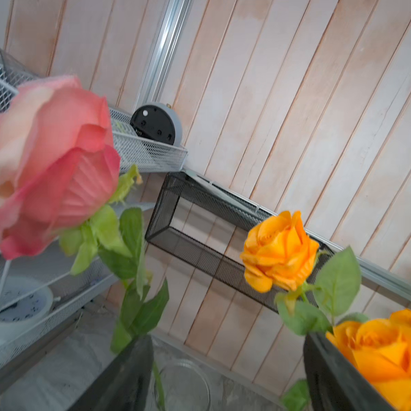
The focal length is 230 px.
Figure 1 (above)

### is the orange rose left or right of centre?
Right.

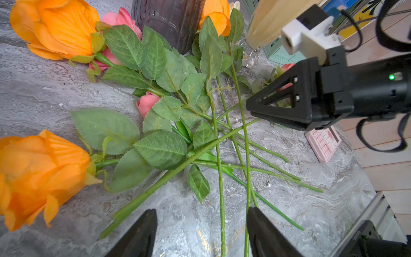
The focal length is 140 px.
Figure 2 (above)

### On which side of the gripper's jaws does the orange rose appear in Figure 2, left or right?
Left.

